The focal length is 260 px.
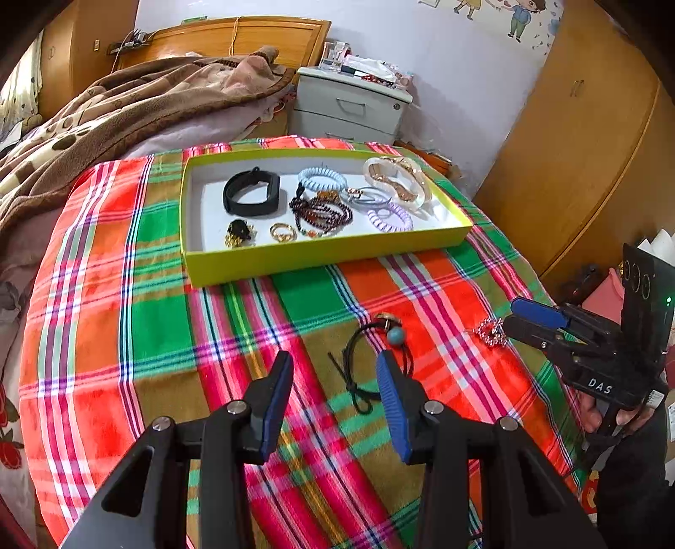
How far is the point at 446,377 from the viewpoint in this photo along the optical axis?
0.557 ft

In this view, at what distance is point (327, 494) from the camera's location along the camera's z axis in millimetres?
108

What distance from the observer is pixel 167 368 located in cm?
12.6

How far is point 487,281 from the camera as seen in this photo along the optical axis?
0.823 feet

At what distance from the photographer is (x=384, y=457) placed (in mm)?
128

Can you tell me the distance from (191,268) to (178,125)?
46.2 centimetres

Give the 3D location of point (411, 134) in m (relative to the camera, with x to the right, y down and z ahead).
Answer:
(0.361, -0.719, 1.004)

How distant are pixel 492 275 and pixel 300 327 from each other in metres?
0.230

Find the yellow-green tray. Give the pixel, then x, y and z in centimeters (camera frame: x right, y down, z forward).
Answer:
(329, 254), at (-0.3, -2.7, 19.2)

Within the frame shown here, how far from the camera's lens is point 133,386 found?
11.1 cm

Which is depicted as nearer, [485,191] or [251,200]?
[251,200]

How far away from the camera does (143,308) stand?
0.143 meters

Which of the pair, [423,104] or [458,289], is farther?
[423,104]

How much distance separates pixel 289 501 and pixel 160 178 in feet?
1.053

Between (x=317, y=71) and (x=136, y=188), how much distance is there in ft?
2.563

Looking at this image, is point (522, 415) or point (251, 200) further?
point (251, 200)

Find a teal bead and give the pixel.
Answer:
(396, 336)

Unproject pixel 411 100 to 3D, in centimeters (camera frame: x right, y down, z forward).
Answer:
(26.2, -64.1, 67.5)

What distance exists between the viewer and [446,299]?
0.711 feet
